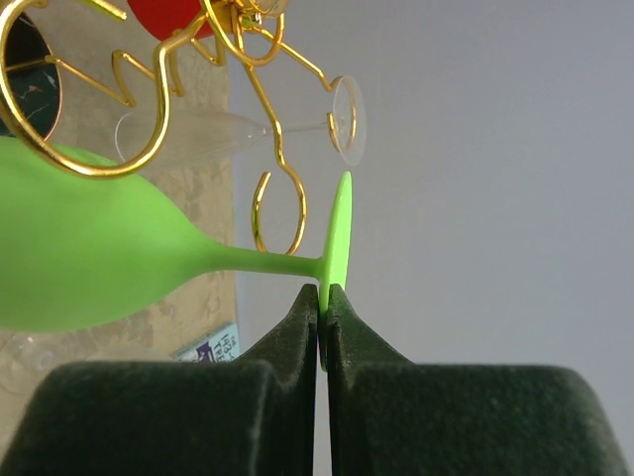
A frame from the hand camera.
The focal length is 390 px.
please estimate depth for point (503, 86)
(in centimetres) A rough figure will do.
around 48 centimetres
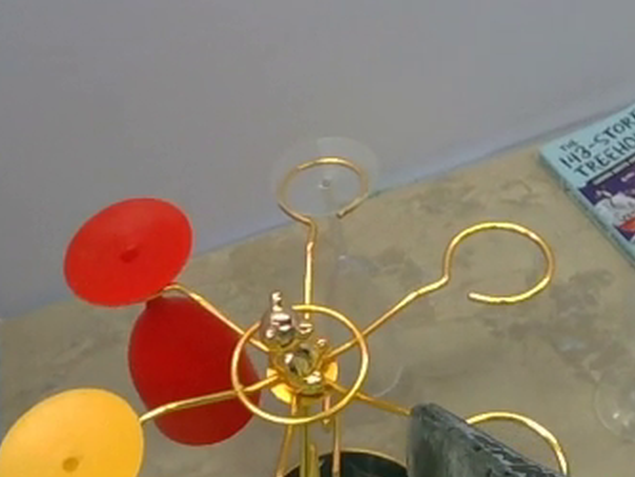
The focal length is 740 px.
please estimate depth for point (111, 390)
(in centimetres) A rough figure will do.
around 71 centimetres
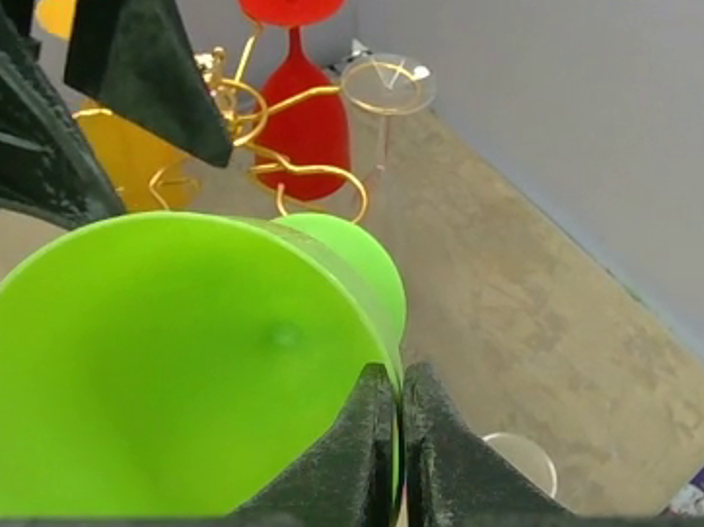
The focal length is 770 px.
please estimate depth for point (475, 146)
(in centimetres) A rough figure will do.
around 90 centimetres
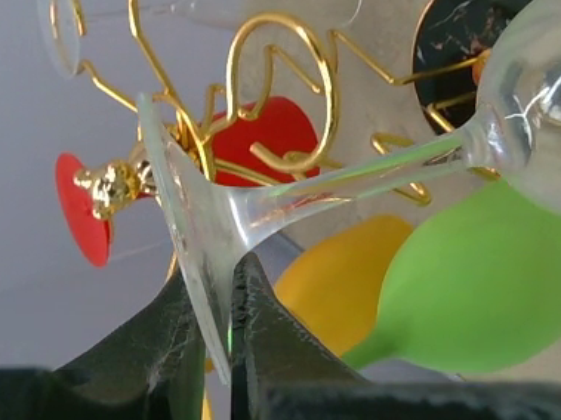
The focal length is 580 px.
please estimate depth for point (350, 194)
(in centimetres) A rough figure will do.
around 14 centimetres
